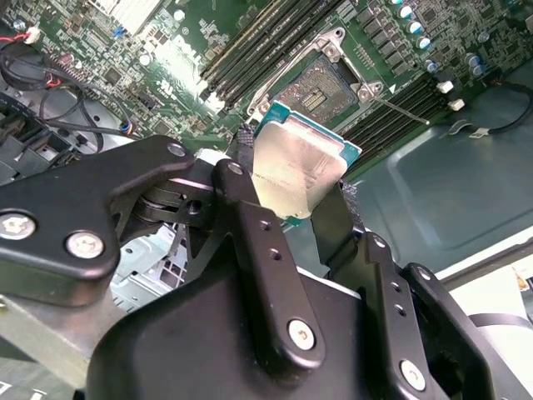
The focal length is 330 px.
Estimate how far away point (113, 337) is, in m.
0.054
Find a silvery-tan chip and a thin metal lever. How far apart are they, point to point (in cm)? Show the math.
Silvery-tan chip: pixel (301, 163), depth ~ 14.5 cm
Thin metal lever: pixel (399, 107), depth ~ 28.6 cm
Difference across the image ~ 11.9 cm
Depth difference = 28.6 - 14.5 = 14.1 cm
Straight-line distance = sqrt(difference across the image**2 + depth difference**2) = sqrt(11.9**2 + 14.1**2) = 18.5 cm
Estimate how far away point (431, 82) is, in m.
0.269
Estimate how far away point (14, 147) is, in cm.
23.7
